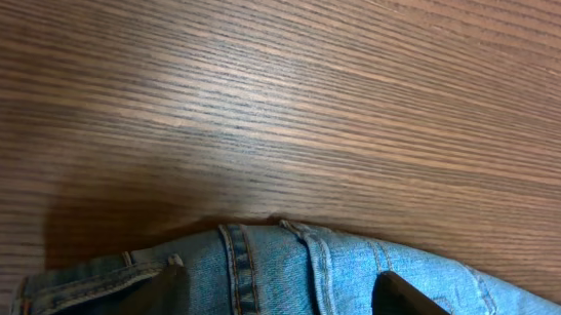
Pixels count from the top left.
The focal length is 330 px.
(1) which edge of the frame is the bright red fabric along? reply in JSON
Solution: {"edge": "bottom", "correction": "the fabric is blue, not bright red"}
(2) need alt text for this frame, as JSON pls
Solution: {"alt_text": "Blue denim garment lying on a brown wood-grain surface, with dark gripper tips at the bottom edge"}
(3) Estimate the distance from the camera to the spot at pixel (551, 28). In cm, please.
Solution: 22.4 cm
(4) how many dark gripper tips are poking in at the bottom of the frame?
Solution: Two dark gripper tips are visible.
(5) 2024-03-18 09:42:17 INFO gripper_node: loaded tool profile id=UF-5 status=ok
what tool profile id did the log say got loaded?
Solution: The loaded tool profile id is UF-5.
(6) What distance is the waistband at (262, 248) from the camera at? In cm, please.
Solution: 14.0 cm
